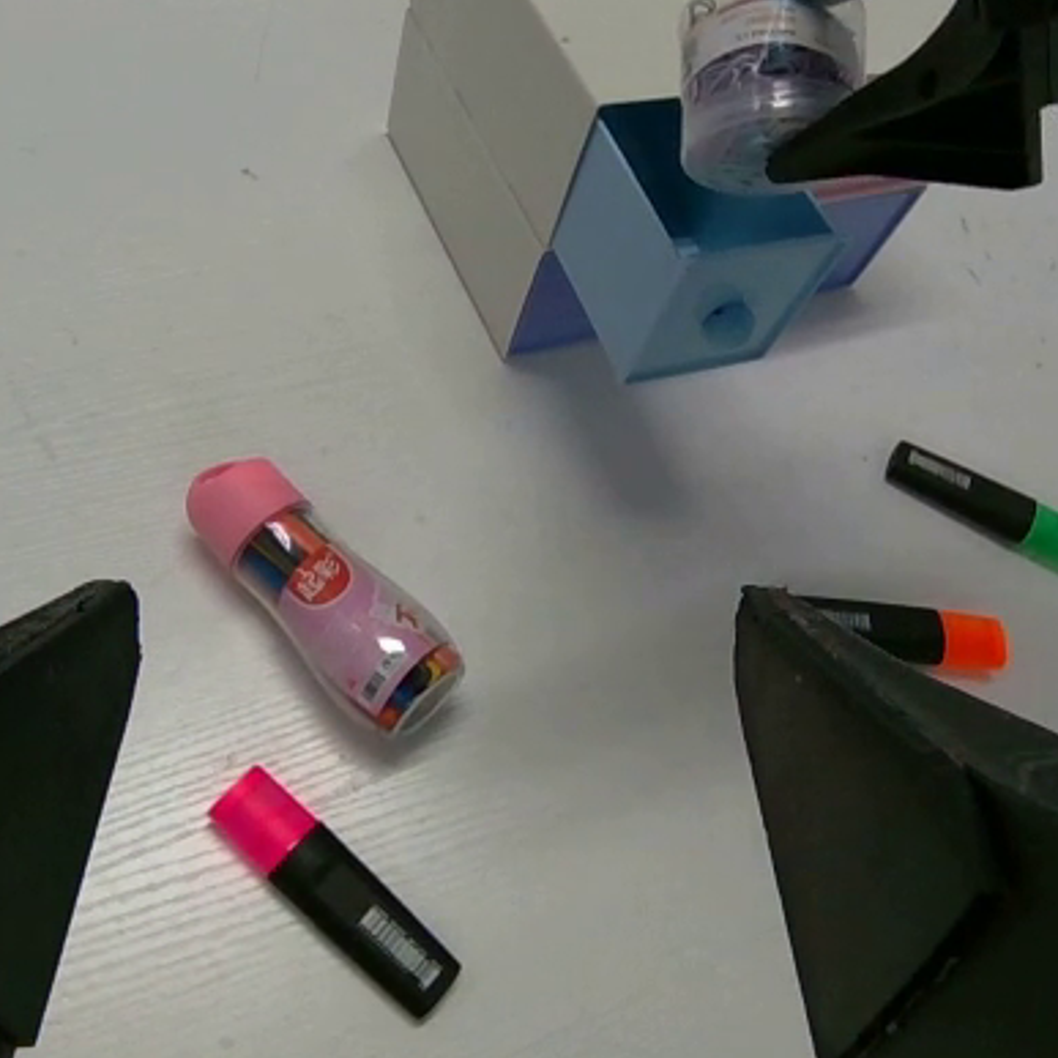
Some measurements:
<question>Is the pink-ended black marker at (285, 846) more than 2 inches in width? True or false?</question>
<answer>False.</answer>
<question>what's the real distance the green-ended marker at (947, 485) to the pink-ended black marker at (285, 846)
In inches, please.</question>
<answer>14.4</answer>
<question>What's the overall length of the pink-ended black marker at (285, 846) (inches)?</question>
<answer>4.1</answer>
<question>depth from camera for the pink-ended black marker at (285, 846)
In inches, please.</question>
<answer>15.0</answer>
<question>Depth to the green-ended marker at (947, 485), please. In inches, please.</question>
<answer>21.1</answer>
